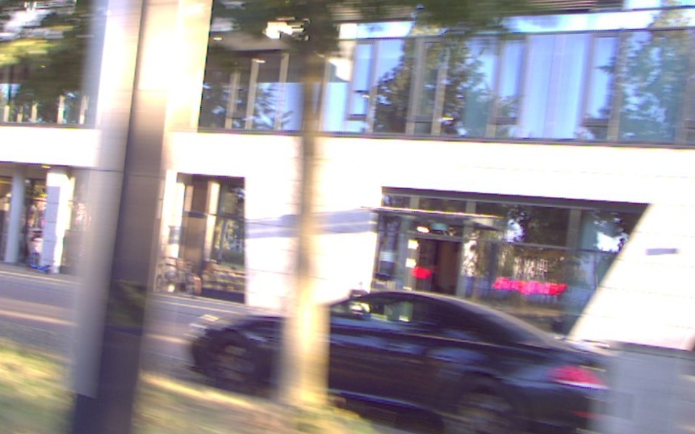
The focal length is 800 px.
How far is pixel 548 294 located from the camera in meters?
25.0

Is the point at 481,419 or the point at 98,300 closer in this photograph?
the point at 98,300

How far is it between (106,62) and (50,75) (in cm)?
370

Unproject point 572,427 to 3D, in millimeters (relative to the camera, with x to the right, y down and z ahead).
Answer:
(1997, 1811, 7191)

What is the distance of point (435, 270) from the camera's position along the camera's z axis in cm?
2278

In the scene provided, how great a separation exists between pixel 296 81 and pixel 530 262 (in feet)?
66.1

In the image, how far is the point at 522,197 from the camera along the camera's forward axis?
19010 millimetres

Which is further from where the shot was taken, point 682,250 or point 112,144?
point 682,250

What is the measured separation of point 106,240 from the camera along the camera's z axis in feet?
12.8

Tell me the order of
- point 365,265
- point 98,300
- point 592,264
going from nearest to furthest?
point 98,300 < point 592,264 < point 365,265

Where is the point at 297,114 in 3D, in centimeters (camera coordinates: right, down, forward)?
(-40, -77, 632)

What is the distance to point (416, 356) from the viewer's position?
303 inches

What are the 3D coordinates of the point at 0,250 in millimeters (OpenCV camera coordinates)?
(-13312, 1206, 29459)

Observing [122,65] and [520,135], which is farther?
[520,135]

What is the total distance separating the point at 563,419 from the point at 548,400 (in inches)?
8.1

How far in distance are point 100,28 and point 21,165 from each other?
25.2 metres

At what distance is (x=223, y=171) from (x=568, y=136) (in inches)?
365

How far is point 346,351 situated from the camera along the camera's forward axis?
26.2 ft

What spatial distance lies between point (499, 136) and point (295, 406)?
1430 cm

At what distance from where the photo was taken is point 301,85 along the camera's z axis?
634 cm

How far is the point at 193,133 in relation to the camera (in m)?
23.0

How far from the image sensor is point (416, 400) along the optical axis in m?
7.65

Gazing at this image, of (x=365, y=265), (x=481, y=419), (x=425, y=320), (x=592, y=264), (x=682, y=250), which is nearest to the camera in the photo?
(x=481, y=419)
